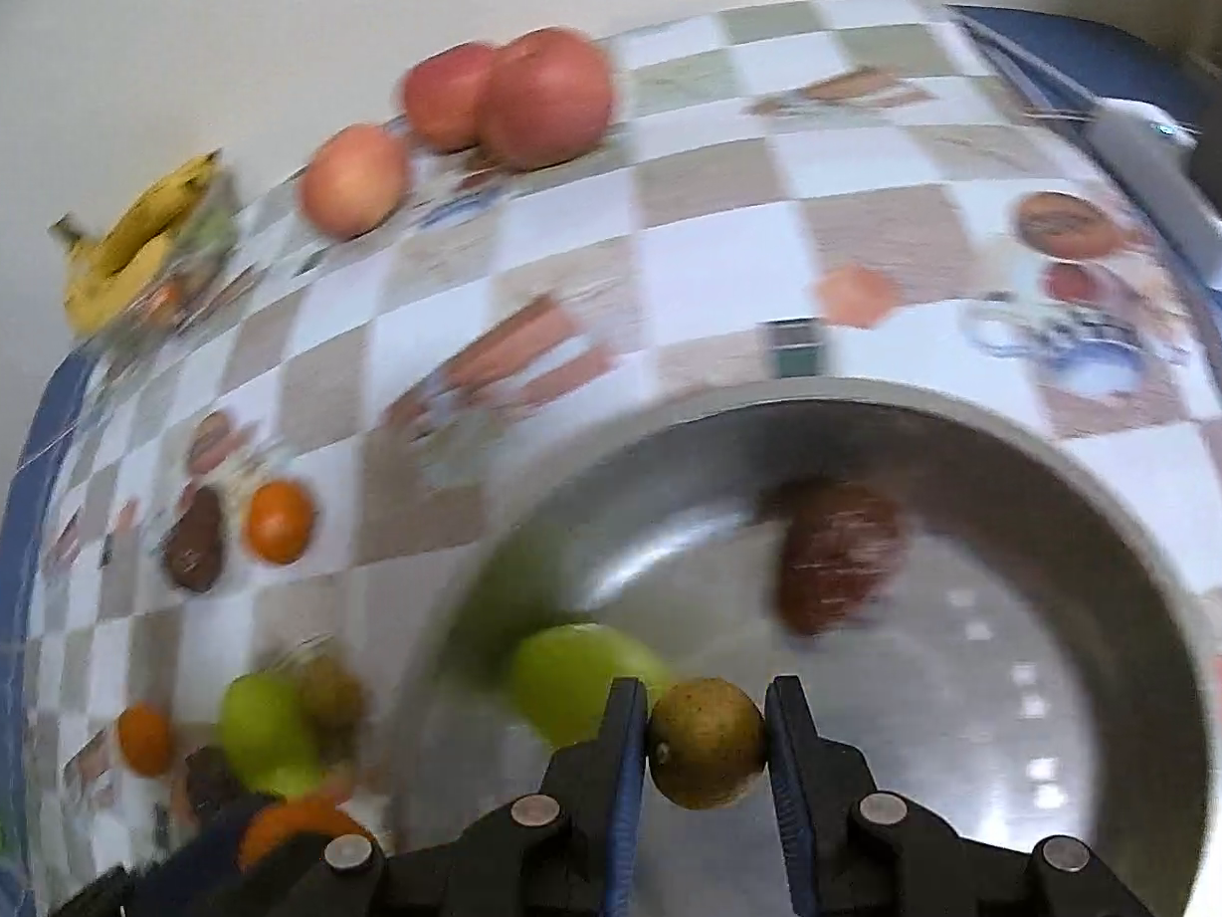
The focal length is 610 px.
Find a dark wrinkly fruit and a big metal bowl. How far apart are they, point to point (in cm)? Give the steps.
Dark wrinkly fruit: pixel (838, 566), depth: about 15.5 cm
Big metal bowl: pixel (1050, 472), depth: about 14.7 cm
Difference in the image plane: about 6.5 cm
Depth difference = 15.5 - 14.7 = 0.8 cm
Straight-line distance = sqrt(difference in the image plane^2 + depth difference^2) = sqrt(6.5^2 + 0.8^2) = 6.5 cm
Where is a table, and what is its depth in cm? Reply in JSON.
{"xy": [703, 183], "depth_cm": 23.8}
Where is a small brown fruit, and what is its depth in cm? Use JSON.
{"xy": [710, 742], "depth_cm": 10.7}
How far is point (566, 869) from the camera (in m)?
0.071
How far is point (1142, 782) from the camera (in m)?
0.130
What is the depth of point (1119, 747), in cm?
14.0
